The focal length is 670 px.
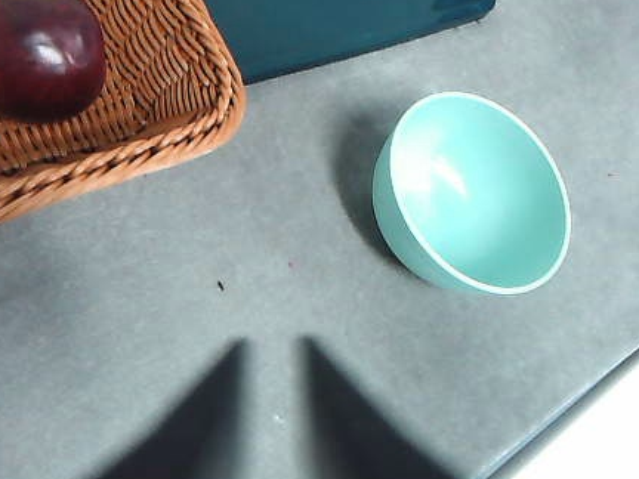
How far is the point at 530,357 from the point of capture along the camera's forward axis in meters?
0.431

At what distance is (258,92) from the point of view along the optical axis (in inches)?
15.87

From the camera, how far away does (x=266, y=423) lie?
34.2 centimetres

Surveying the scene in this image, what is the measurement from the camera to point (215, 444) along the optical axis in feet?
0.281

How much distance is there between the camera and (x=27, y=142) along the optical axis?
321 millimetres

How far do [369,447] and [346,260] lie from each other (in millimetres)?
310

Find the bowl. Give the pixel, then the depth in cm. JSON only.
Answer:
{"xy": [475, 197], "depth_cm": 44.6}

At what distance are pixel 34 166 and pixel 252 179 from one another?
0.401 ft

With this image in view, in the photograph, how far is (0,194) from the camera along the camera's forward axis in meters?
0.256

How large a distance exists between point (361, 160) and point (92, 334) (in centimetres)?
19.6

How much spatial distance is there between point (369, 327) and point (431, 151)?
0.128 metres

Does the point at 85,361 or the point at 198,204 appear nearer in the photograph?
the point at 85,361

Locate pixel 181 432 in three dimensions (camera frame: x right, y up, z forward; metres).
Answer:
(-0.018, -0.025, 0.088)

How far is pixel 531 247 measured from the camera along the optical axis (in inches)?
16.28

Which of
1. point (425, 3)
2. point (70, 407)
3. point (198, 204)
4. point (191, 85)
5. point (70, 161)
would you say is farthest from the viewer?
point (425, 3)

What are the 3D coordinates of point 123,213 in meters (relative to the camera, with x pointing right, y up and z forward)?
(-0.101, 0.013, 0.341)

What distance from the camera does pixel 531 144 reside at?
419mm
